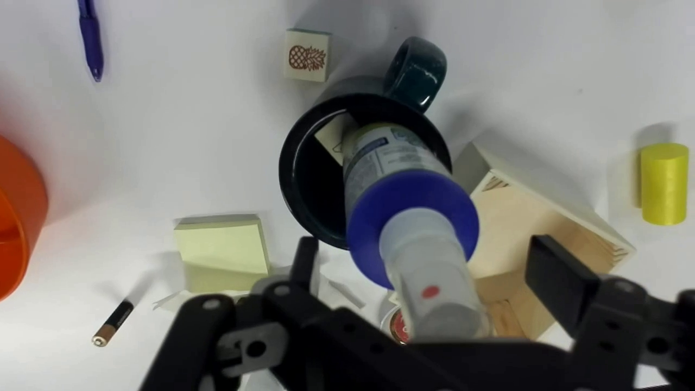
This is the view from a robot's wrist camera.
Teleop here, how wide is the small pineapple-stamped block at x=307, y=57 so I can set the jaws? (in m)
0.031
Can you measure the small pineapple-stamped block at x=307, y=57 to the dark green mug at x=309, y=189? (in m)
0.091
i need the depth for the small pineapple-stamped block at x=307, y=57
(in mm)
270
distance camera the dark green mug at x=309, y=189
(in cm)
26.2
